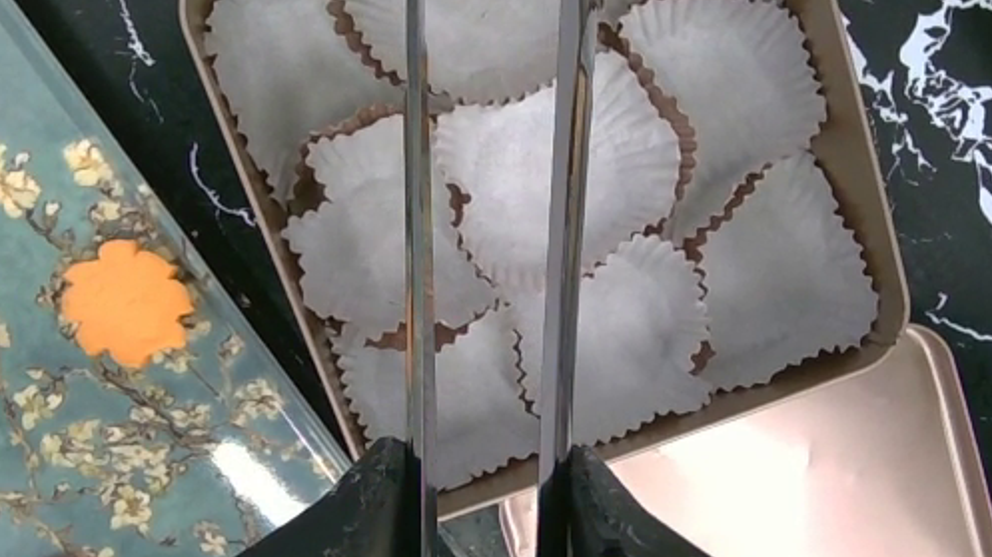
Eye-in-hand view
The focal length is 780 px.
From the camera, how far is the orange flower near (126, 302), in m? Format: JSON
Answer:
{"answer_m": 0.266}
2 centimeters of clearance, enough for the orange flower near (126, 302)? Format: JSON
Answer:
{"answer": false}
